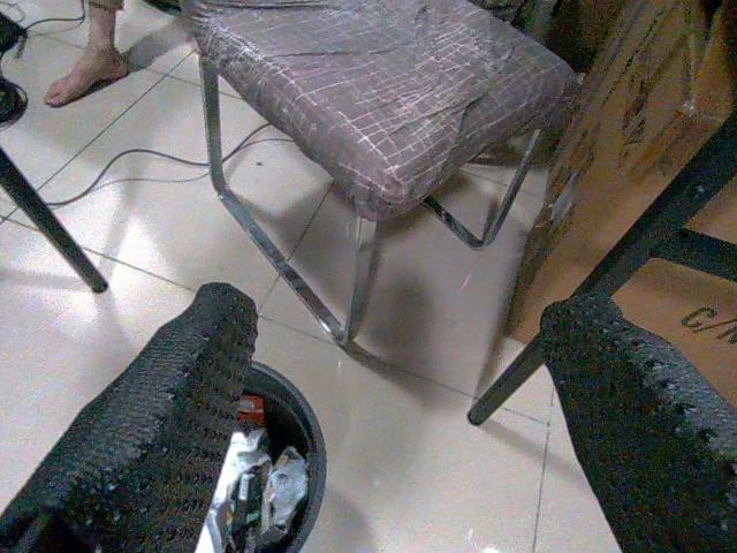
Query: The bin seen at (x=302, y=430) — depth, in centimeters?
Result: Roughly 54.2 cm from the viewpoint.
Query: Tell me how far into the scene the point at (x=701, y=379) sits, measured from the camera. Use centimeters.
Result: It's roughly 6.8 cm from the lens.
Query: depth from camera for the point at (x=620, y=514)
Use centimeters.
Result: Close to 7.5 cm.
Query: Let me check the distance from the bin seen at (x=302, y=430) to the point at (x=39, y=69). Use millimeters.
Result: Roughly 1157 mm.
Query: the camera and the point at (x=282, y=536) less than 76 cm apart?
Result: yes
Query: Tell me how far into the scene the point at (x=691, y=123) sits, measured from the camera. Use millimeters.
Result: Close to 433 mm.
